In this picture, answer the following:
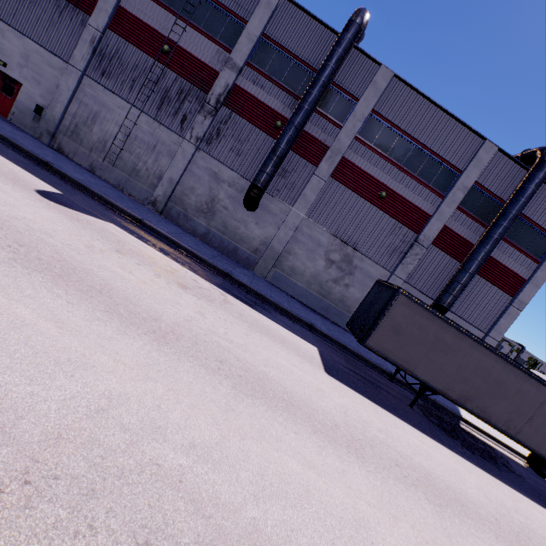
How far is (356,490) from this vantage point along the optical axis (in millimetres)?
4949

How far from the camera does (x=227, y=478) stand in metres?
3.70

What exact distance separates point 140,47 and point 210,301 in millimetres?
17290

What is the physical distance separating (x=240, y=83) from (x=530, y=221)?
2067cm

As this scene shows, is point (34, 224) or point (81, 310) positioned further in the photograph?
point (34, 224)

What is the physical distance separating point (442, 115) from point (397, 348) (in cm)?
1516

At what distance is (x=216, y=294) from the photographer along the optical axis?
10461 mm

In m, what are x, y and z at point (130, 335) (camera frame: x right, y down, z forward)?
(-2.74, 1.21, 5.26)

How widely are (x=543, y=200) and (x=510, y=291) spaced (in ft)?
20.2

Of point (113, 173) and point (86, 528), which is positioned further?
point (113, 173)

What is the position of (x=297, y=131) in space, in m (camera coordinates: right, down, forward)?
(1.38, -8.02, 15.51)

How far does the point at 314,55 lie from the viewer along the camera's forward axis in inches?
652

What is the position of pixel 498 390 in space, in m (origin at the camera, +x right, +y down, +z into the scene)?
(9.40, 4.88, 11.37)

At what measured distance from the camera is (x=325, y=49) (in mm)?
16531

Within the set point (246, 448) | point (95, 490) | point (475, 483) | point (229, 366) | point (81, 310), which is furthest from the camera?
point (475, 483)

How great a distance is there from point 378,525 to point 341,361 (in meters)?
7.73

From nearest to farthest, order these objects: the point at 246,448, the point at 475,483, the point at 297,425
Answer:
the point at 246,448, the point at 297,425, the point at 475,483

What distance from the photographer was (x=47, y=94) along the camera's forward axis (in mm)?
16875

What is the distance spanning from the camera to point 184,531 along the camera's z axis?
2857mm

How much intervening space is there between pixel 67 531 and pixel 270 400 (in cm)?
409

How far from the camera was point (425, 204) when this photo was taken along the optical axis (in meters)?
17.8

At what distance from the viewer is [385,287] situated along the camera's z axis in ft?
40.1
